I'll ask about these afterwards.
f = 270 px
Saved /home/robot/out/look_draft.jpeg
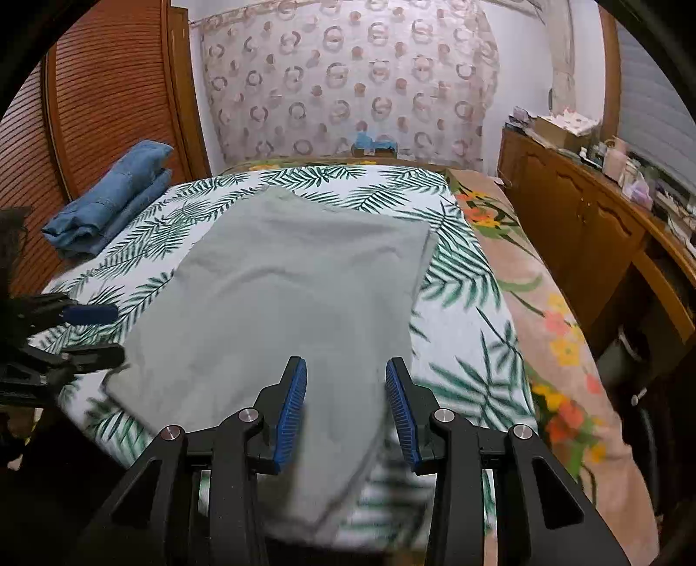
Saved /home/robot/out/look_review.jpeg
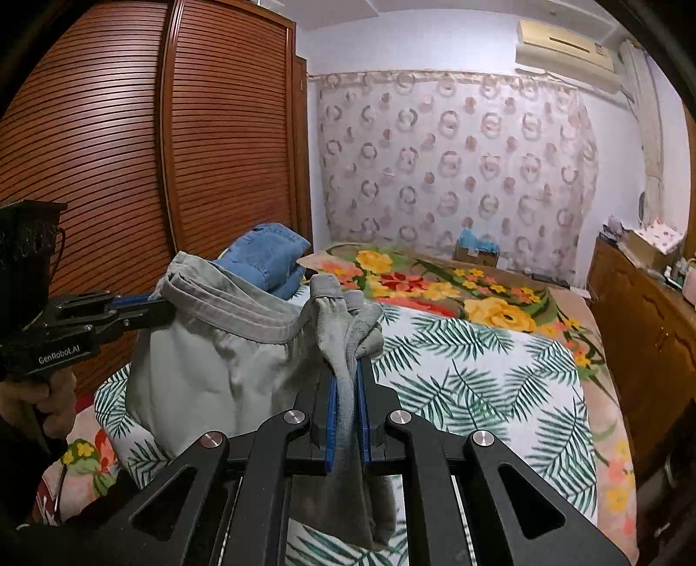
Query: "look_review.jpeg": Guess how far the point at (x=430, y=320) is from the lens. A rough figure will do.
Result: I'd estimate 443 mm.
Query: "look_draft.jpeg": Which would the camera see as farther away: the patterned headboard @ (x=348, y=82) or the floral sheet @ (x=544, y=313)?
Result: The patterned headboard is farther.
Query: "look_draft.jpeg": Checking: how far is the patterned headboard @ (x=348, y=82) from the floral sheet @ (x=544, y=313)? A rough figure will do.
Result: 2052 mm or so.
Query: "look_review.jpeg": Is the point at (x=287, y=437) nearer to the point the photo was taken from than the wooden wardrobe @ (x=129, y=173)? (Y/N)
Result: Y
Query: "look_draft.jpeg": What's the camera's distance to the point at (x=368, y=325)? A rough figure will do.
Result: Maybe 171 mm.
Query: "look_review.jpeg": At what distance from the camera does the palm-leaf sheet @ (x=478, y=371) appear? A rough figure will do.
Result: I'd estimate 338 mm.
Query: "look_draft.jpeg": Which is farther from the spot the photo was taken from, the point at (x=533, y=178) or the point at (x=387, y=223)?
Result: Looks like the point at (x=533, y=178).
